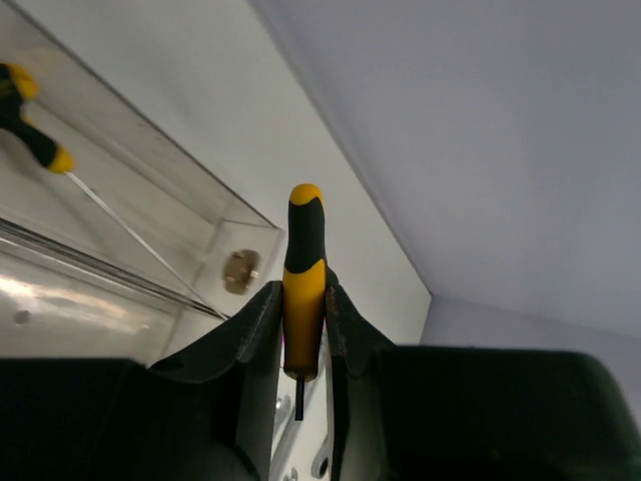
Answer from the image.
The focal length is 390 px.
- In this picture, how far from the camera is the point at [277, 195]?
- 40cm or so.
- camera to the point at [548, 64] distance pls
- Roughly 31cm from the viewpoint.
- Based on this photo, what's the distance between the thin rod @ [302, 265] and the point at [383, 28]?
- Estimated: 28cm.
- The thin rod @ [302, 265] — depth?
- Approximately 13cm.
